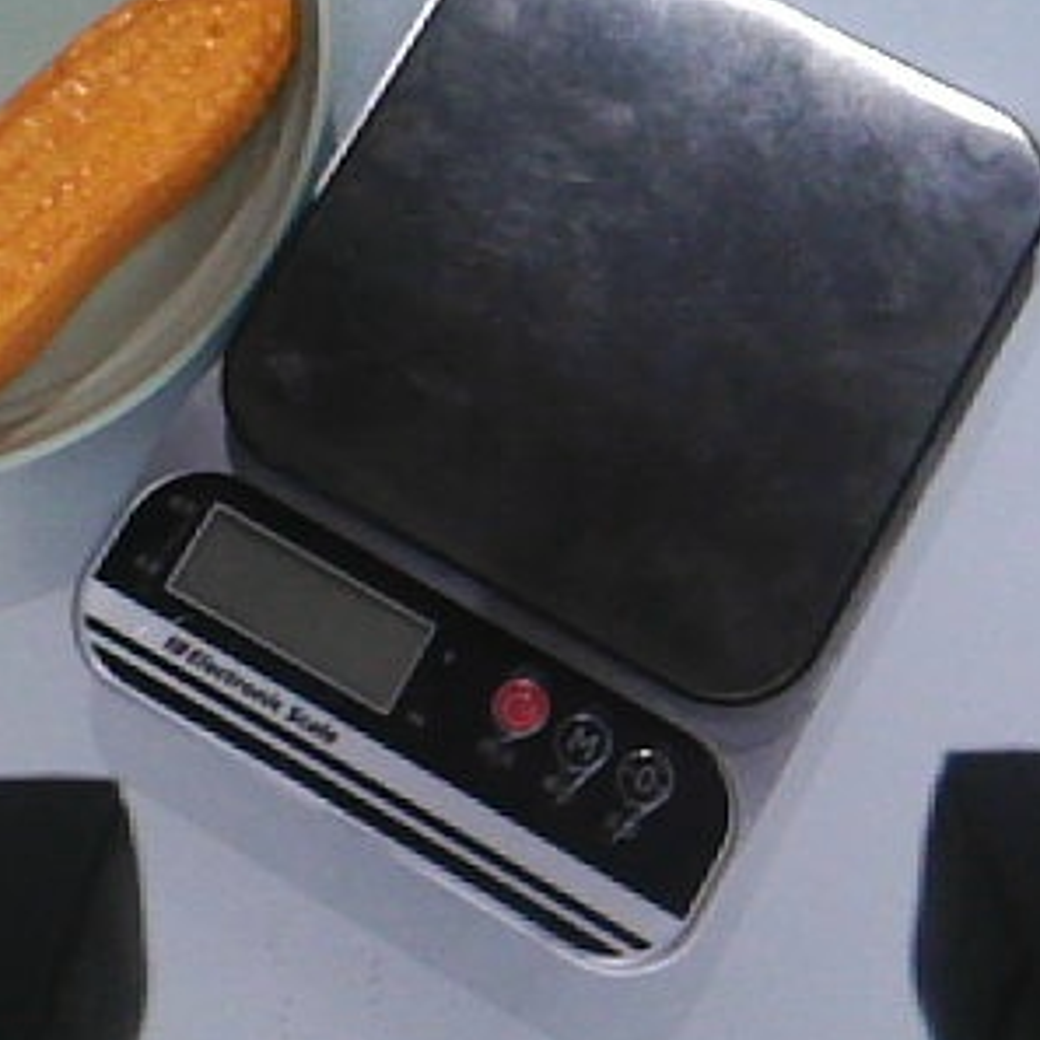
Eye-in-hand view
How far does the scale seen at x=527, y=498 extend at its longest? Reply in plain English.
End to end, the scale seen at x=527, y=498 spans about 0.195 m.
How broad is the scale seen at x=527, y=498? Reply in plain English.
Measured across, the scale seen at x=527, y=498 comes to 0.138 m.
